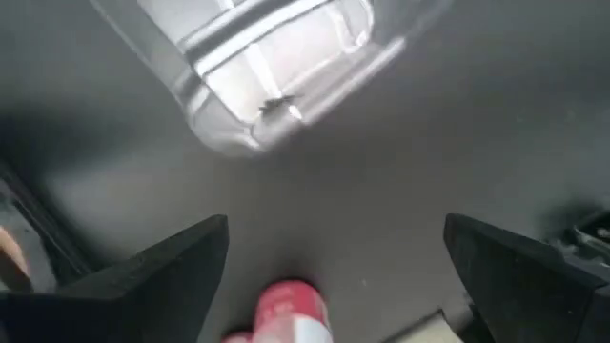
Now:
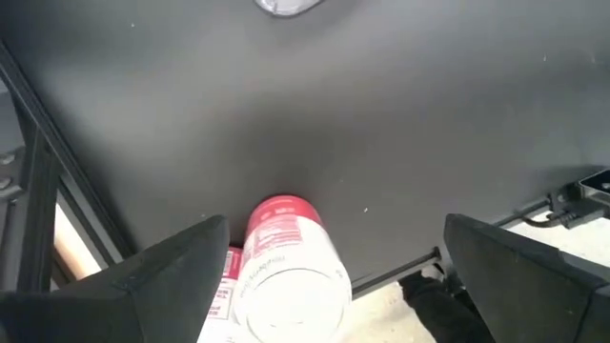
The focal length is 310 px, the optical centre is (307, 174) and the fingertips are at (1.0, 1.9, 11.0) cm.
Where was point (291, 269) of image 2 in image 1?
out of view
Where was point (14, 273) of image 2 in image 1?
out of view
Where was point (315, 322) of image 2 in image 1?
out of view
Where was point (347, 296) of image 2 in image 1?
out of view
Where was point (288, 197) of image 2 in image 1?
[290, 285]
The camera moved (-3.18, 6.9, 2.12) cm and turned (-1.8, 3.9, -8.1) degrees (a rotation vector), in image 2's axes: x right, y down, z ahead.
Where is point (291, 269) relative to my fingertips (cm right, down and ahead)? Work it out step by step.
Match in image 1: out of view, so can't triangulate
Depth: about 16.2 cm
Right of the camera = (x - centre x) * depth / focal length = (291 - 307) * 16.2 / 310 = -0.8 cm
Down from the camera = (y - centre y) * depth / focal length = (269 - 174) * 16.2 / 310 = 5.0 cm
Offset = (right, down, depth) - fingertips = (-0.8, 5.0, 16.2) - (1.0, 1.9, 11.0) = (-1.8, 3.1, 5.2) cm
Between the fingers? no
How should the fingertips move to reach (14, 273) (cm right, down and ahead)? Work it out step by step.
Match in image 1: out of view, so can't triangulate
Depth: about 15.9 cm
Right of the camera: about -15.2 cm
Down from the camera: about 5.2 cm
Offset = (right, down, depth) - fingertips = (-15.2, 5.2, 15.9) - (1.0, 1.9, 11.0) = (-16.2, 3.3, 4.9) cm
Between the fingers? no
